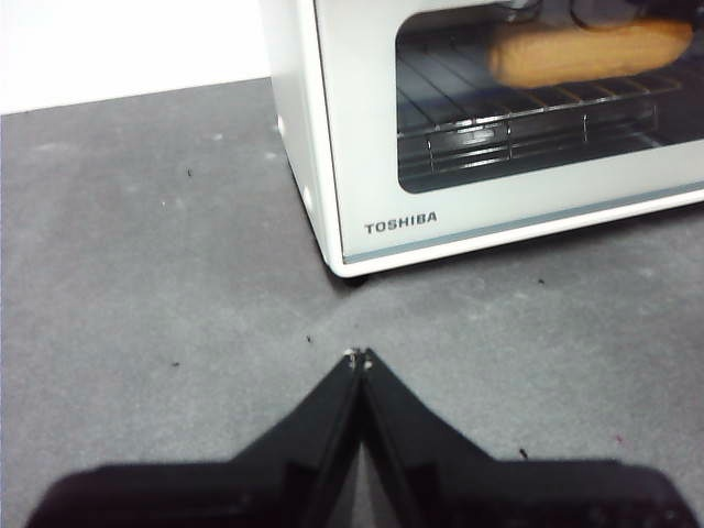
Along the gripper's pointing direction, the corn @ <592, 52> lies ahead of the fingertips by 6.3 inches.
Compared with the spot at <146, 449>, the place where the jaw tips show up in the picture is higher.
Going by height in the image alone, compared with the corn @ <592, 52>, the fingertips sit lower.
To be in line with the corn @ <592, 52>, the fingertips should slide 4.4 inches to the right.
